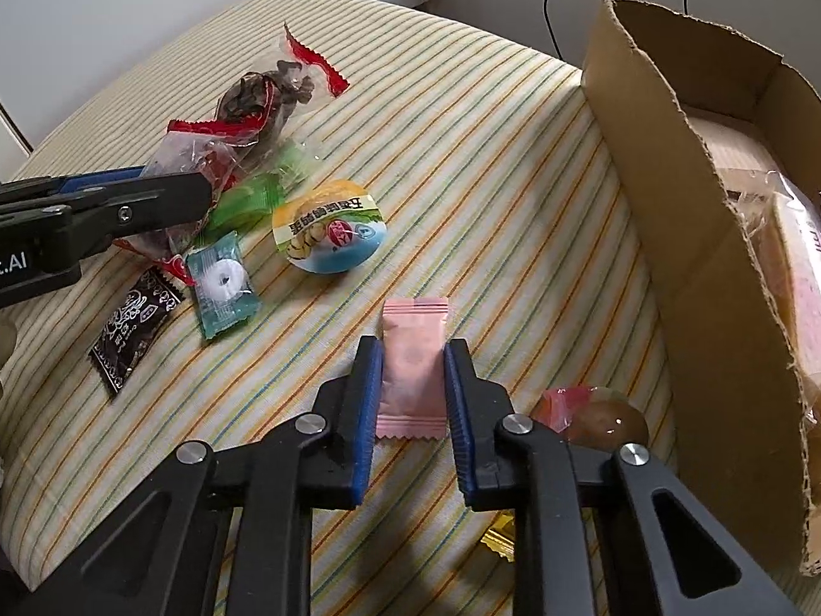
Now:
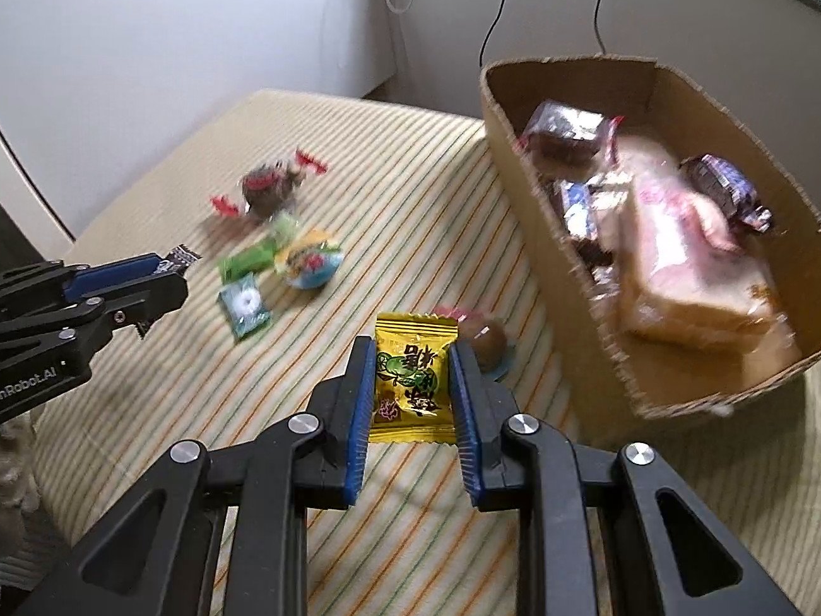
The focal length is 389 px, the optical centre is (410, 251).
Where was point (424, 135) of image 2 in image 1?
[501, 65]
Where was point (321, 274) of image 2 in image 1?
[348, 255]
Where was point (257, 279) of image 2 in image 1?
[242, 244]
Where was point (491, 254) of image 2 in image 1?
[599, 258]
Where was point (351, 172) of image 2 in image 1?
[397, 97]
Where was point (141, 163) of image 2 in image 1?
[121, 61]
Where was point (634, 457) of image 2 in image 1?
on the gripper
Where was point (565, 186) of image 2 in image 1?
hidden
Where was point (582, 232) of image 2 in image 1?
hidden
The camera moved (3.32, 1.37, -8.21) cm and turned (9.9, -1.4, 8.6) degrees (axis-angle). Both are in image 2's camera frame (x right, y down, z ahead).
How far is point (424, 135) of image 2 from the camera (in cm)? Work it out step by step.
Match in image 1: (501, 65)
Lens distortion: too large to triangulate
Estimated depth: about 30.5 cm
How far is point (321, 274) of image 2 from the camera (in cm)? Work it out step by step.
Match in image 1: (348, 255)
Lens distortion: small
With the camera's turn undone = (348, 255) rotated by (-9.9, 1.4, -8.6) degrees = (363, 331)
Parallax in y = 331 - 274 = 57 px
Pixels from centre = 331 - 251 = 80 px
Depth = (focal length * move down - pixels from centre * move ahead) / parallax = (389 * 1.37 - 80 * (-8.21)) / 57 = (532.93 - (-656.8)) / 57 = 1189.73 / 57 = 20.9 cm
